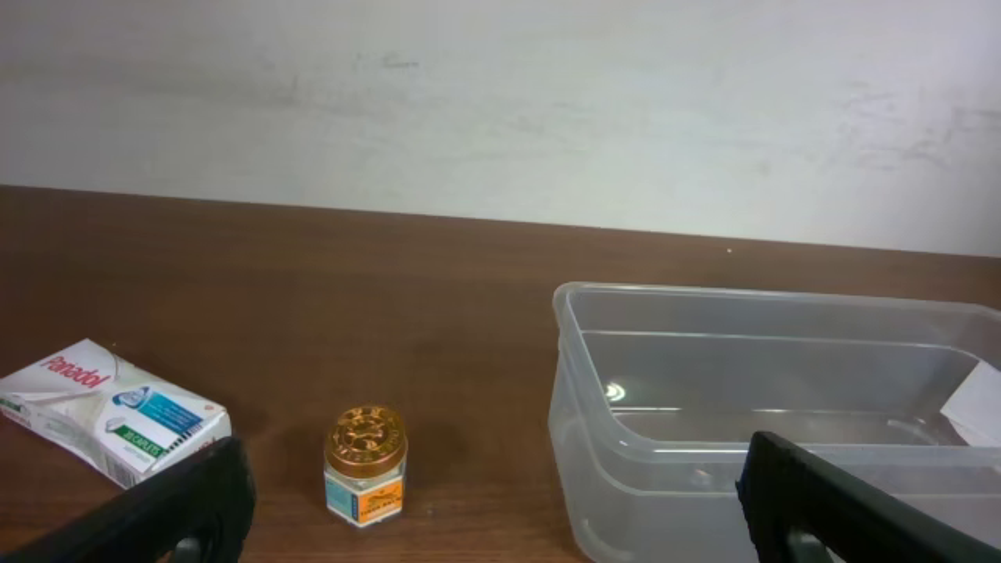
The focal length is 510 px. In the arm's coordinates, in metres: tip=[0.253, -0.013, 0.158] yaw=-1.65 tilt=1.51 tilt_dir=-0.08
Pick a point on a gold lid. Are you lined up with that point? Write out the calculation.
Gold lid: pixel (366, 438)
Spot straight below the gripper: below the picture
Gap right in the picture ≈ -0.052 m
Gap up in the picture ≈ 0.111 m
Picture right, in the arm's axes = (cos(yaw), sin(yaw)) = (cos(-1.65), sin(-1.65)) = (-0.079, -0.997)
Picture up, in the arm's axes = (-sin(yaw), cos(yaw)) = (0.997, -0.079)
Move = gap right × picture right + gap up × picture up = -0.052 × (-0.079, -0.997) + 0.111 × (0.997, -0.079) = (0.115, 0.043) m
Goal = tip + move = (0.253, -0.013) + (0.115, 0.043) = (0.368, 0.030) m
Distance to move = √(0.115² + 0.043²) = 0.123 m
Lined up (within 0.02 m)? 0.123 ≥ 0.02, so no
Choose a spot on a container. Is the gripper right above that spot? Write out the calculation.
Container: pixel (696, 366)
Spot straight below the gripper: below the picture
Gap right in the picture ≈ 0.150 m
Gap up in the picture ≈ 0.211 m
Picture right, in the arm's axes = (cos(yaw), sin(yaw)) = (cos(-1.65), sin(-1.65)) = (-0.079, -0.997)
Picture up, in the arm's axes = (-sin(yaw), cos(yaw)) = (0.997, -0.079)
Move = gap right × picture right + gap up × picture up = 0.150 × (-0.079, -0.997) + 0.211 × (0.997, -0.079) = (0.199, -0.166) m
Goal = tip + move = (0.253, -0.013) + (0.199, -0.166) = (0.452, -0.179) m
Distance to move = √(0.199² + (-0.166)²) = 0.259 m
Lined up (within 0.02 m)? 0.259 ≥ 0.02, so no
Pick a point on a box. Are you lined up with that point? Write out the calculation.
Box: pixel (130, 423)
Spot straight below the gripper: below the picture
Gap right in the picture ≈ -0.176 m
Gap up in the picture ≈ 0.121 m
Picture right, in the arm's axes = (cos(yaw), sin(yaw)) = (cos(-1.65), sin(-1.65)) = (-0.079, -0.997)
Picture up, in the arm's axes = (-sin(yaw), cos(yaw)) = (0.997, -0.079)
Move = gap right × picture right + gap up × picture up = -0.176 × (-0.079, -0.997) + 0.121 × (0.997, -0.079) = (0.135, 0.166) m
Goal = tip + move = (0.253, -0.013) + (0.135, 0.166) = (0.388, 0.153) m
Distance to move = √(0.135² + 0.166²) = 0.214 m
Lined up (within 0.02 m)? 0.214 ≥ 0.02, so no
